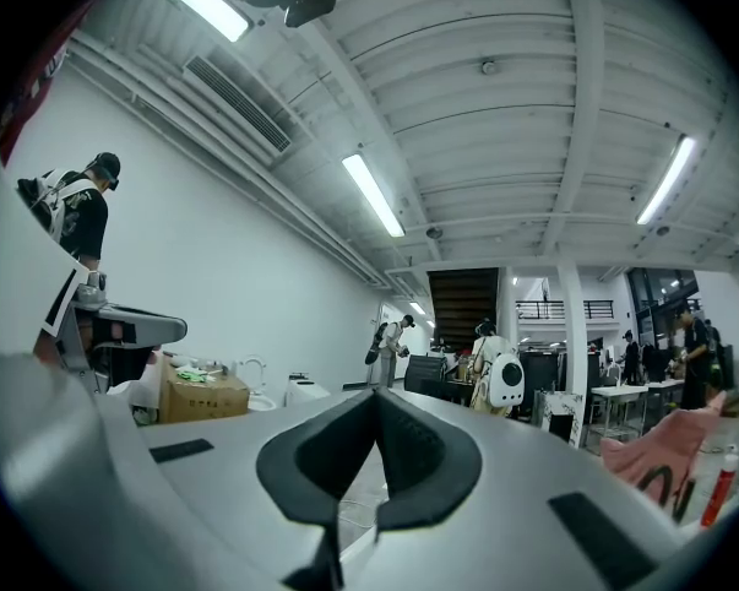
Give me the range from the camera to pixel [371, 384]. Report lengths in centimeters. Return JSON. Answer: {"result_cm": 426}
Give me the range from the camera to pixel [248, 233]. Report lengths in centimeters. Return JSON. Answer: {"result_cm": 194}
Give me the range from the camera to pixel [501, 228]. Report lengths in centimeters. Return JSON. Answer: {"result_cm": 219}
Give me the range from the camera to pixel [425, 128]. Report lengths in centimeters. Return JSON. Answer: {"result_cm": 126}
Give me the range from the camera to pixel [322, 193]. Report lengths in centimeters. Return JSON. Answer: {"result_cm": 222}
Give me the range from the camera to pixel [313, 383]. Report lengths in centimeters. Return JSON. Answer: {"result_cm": 249}
